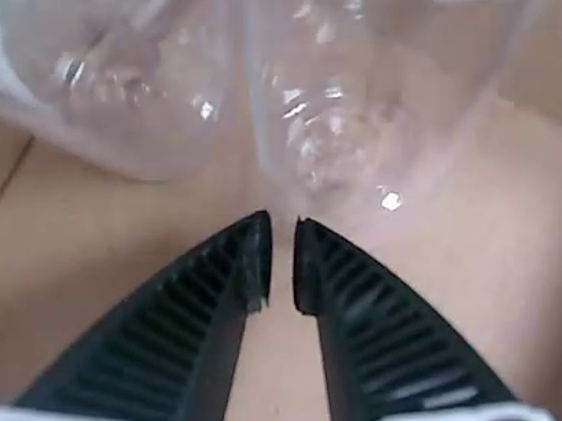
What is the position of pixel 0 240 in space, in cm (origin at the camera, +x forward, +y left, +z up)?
(15.1, 6.6, -0.7)

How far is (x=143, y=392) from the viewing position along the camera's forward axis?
3.41 inches

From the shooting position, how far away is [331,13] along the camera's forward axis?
15.7 cm

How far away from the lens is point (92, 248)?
0.497ft

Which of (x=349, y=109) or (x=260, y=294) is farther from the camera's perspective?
(x=349, y=109)

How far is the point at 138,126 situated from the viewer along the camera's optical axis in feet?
0.503

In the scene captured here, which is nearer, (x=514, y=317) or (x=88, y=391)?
(x=88, y=391)

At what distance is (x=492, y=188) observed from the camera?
15.3 cm

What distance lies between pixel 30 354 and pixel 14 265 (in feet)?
0.069

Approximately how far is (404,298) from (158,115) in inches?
3.16

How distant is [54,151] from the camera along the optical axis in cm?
15.4

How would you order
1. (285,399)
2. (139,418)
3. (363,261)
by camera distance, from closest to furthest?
(139,418) < (363,261) < (285,399)

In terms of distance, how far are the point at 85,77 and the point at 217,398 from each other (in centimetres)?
8.9

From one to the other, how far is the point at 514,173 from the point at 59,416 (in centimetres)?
11.8

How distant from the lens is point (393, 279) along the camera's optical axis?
11.2 centimetres

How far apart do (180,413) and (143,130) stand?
0.085 m

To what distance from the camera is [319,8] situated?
157mm

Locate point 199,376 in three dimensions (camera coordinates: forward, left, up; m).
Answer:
(0.092, 0.012, -0.024)

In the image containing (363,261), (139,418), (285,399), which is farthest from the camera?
(285,399)

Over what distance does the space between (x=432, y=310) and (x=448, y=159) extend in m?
0.061

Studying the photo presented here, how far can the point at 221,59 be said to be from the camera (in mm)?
156

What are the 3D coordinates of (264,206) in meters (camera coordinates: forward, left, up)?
(0.153, 0.004, 0.001)

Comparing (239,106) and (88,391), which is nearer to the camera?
(88,391)
